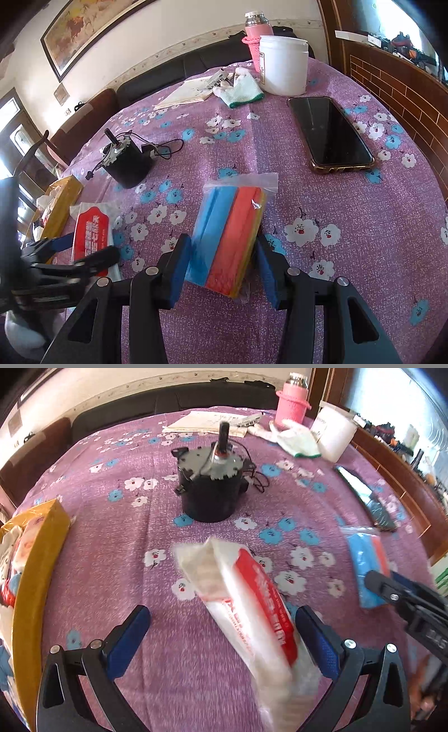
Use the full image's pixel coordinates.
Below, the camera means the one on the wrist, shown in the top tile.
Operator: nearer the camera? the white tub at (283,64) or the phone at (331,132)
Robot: phone
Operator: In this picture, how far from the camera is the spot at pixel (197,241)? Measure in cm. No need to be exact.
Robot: 12
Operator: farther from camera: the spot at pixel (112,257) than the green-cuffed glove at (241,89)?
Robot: No.
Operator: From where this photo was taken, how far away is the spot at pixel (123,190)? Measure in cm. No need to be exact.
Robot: 23
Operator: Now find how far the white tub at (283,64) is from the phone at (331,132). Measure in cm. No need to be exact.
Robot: 14
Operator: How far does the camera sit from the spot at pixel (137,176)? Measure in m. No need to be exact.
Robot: 0.22
